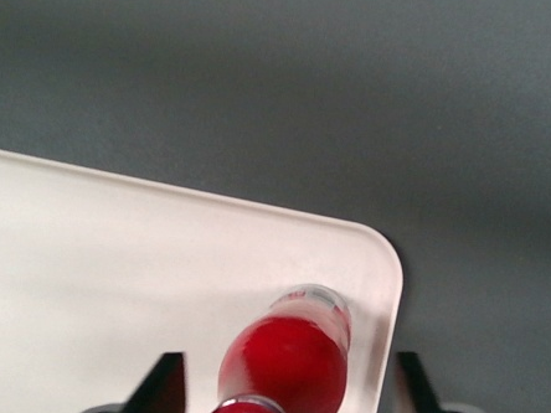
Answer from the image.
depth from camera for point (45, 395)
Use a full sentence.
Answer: In camera coordinates, point (45, 395) has a depth of 322 mm.
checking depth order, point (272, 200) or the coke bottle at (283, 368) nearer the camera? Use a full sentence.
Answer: Weighing point (272, 200) against the coke bottle at (283, 368) for camera distance, the nearer is the coke bottle at (283, 368).
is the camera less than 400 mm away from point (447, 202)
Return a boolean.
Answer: true
